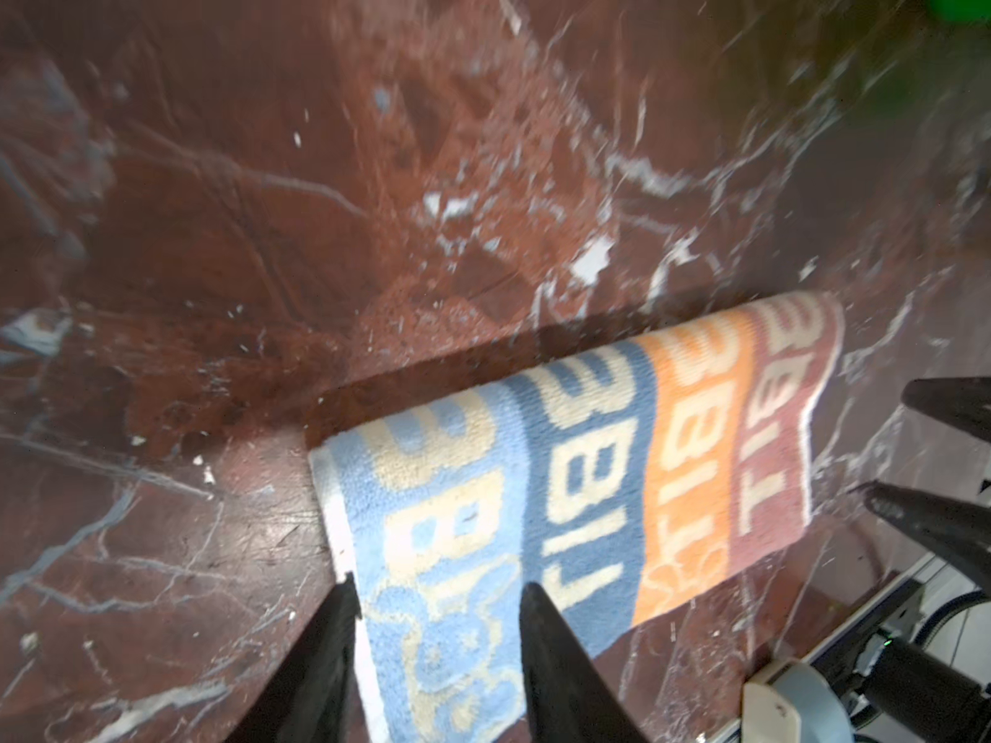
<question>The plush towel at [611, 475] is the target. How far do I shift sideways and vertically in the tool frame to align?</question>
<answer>right by 7.2 centimeters; down by 2.4 centimeters</answer>
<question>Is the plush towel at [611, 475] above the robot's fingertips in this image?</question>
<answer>yep</answer>
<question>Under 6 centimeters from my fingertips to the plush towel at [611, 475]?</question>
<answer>nope</answer>
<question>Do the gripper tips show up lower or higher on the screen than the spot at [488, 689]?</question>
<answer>higher</answer>
